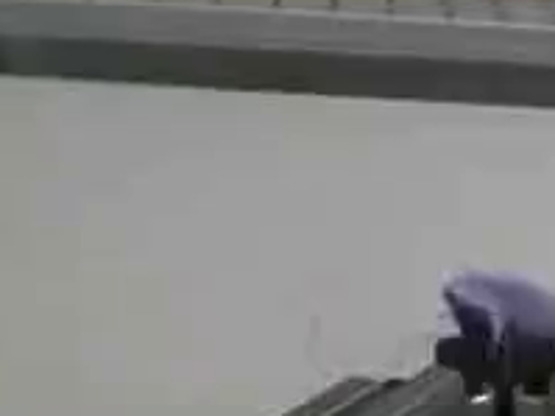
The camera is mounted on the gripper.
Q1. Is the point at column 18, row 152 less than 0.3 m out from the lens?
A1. No

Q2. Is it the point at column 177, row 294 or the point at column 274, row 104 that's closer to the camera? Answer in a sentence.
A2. The point at column 177, row 294 is nearer.

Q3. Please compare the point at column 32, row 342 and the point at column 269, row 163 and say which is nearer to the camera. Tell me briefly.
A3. The point at column 32, row 342, it seems.

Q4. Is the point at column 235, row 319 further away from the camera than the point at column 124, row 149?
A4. No

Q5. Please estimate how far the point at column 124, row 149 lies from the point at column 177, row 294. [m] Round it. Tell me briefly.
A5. Estimated: 0.12 m.

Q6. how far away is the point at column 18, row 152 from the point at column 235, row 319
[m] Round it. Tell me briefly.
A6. Around 0.16 m.

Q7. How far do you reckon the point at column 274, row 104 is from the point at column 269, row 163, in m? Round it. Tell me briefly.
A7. ~0.07 m

